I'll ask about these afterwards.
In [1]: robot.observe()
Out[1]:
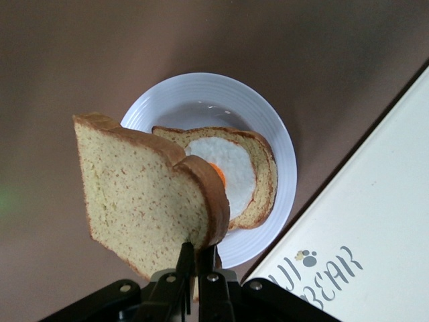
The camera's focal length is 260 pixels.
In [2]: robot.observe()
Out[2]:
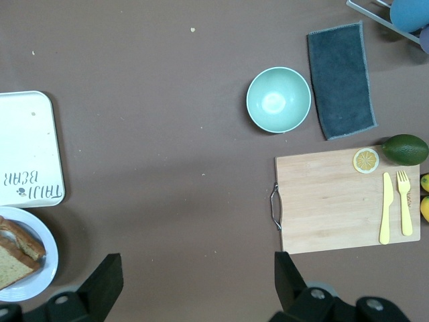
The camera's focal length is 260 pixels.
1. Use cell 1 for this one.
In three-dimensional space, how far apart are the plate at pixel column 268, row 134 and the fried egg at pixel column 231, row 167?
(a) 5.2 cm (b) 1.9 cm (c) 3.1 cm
a
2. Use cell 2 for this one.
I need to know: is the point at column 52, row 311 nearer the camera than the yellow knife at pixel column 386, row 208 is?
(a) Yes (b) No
a
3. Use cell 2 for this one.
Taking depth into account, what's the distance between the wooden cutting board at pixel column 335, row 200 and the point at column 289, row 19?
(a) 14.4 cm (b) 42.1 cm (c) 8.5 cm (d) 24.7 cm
b
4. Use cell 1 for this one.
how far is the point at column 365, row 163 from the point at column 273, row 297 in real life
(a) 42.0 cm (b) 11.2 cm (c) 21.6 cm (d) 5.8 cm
c
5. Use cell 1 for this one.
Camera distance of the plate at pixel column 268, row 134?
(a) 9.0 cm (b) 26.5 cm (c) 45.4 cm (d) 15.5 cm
b
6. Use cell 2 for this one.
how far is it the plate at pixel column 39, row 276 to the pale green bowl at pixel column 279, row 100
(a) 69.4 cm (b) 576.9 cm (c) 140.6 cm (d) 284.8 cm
a
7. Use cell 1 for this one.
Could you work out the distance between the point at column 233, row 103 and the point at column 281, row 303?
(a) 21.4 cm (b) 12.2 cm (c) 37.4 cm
a
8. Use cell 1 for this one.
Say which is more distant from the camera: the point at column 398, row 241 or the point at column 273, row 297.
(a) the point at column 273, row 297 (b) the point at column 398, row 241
b
